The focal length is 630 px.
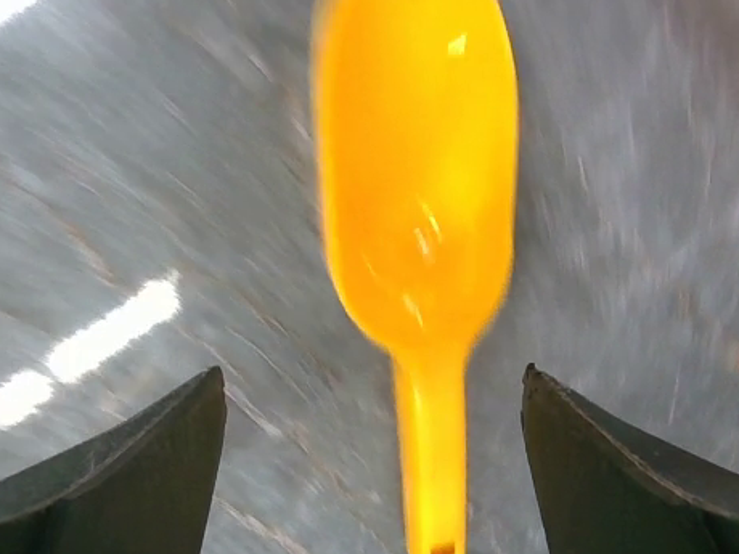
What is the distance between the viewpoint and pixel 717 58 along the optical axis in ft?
0.790

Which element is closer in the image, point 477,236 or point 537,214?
point 477,236

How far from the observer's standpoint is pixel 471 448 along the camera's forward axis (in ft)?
0.865

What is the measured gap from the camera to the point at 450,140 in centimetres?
19.3

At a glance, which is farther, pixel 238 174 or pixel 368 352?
pixel 368 352

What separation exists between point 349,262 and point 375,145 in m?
0.037

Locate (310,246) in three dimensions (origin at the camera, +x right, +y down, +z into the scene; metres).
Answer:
(-0.021, -0.011, 0.231)

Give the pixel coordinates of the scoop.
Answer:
(418,201)

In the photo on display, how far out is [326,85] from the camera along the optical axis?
0.176 metres

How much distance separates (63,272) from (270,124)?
3.45 inches

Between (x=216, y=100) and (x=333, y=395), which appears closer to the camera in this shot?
(x=216, y=100)

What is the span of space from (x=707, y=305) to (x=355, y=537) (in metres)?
0.181

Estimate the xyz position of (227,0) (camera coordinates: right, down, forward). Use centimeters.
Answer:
(-4.6, -8.9, 20.7)

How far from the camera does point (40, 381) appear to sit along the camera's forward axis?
0.225m

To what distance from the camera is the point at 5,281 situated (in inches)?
8.46

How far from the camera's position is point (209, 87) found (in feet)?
0.695

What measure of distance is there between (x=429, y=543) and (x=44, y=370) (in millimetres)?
157

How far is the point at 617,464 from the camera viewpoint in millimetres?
91
